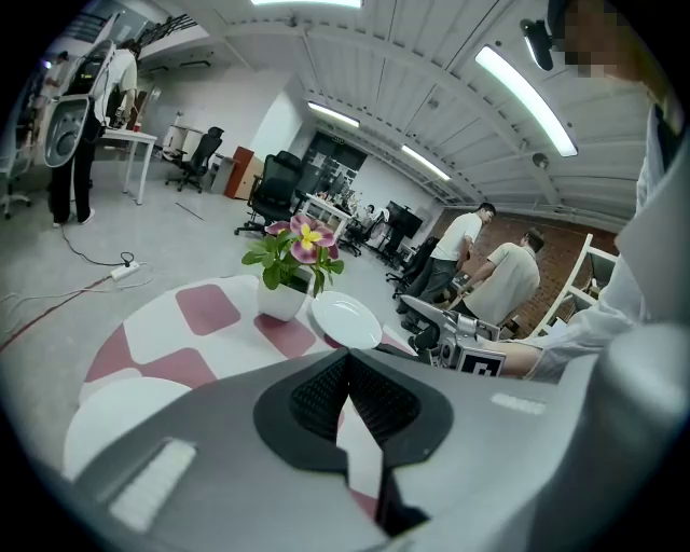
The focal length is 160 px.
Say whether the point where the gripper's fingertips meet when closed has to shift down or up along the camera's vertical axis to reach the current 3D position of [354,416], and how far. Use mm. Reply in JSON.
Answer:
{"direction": "down", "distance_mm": 115}

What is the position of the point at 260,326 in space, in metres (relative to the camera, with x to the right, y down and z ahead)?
(-0.120, 0.074, 0.203)

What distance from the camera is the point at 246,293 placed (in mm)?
236

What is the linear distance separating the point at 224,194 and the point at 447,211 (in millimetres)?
5988

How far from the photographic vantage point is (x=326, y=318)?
0.937 feet

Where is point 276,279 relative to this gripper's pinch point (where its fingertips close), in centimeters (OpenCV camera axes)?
(-8.7, -4.5, 6.4)

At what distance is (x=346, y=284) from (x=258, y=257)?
6.371ft

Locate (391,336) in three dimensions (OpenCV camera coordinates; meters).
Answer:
(0.098, 0.144, 0.341)

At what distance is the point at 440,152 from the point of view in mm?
2730

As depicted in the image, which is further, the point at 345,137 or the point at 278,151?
the point at 345,137

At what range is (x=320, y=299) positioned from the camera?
0.32 m

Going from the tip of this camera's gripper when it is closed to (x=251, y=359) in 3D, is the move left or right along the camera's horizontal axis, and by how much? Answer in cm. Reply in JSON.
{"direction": "left", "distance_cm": 11.7}

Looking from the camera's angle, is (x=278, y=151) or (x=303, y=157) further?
(x=303, y=157)

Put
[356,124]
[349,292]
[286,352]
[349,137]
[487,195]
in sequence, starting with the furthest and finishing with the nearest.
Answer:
1. [349,137]
2. [487,195]
3. [356,124]
4. [349,292]
5. [286,352]

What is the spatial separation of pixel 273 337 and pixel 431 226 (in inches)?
217.46

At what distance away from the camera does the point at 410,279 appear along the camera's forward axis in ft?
8.54

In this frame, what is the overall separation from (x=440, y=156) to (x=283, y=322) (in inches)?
170.69

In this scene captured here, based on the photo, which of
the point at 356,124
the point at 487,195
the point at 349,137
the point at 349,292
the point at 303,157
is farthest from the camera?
the point at 303,157

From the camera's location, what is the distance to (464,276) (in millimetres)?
2820

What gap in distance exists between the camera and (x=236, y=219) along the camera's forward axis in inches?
78.71

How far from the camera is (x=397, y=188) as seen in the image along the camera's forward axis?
4459 mm

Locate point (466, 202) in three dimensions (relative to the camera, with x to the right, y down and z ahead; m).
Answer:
(3.254, -1.928, 3.685)

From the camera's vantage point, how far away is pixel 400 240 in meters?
4.62

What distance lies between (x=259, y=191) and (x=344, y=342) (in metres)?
2.12

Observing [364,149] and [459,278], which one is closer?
[459,278]

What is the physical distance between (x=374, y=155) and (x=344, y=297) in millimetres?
5217

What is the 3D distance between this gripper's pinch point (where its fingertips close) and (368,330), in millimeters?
212
